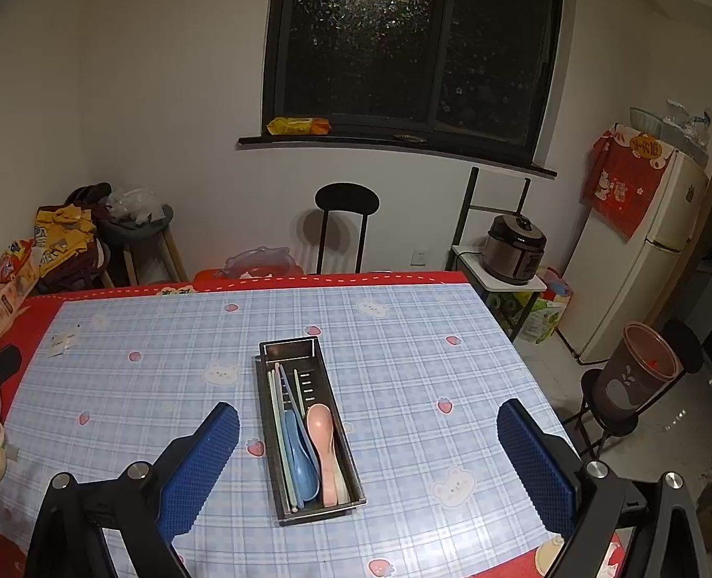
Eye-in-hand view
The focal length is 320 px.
Let me know whether the black chair at (347, 198) is farther from the camera than 0.7 metres. (Y/N)
Answer: Y
Let me know whether the blue spoon at (300, 450) is farther from the camera than 1 metre. (Y/N)
Answer: N
Let me know whether the rice cooker at (517, 249) is farther from the camera than 0.6 metres. (Y/N)
Answer: Y
Let me know whether the pink spoon at (322, 437) is farther from the camera than 0.2 metres. (Y/N)
Answer: Y
Let me know whether the spot at (470, 100) is farther from the camera than 3 metres. (Y/N)
Answer: N
Let me know whether the blue checked tablecloth at (159, 397) is farther from the camera than 0.25 metres. (Y/N)
Answer: Y
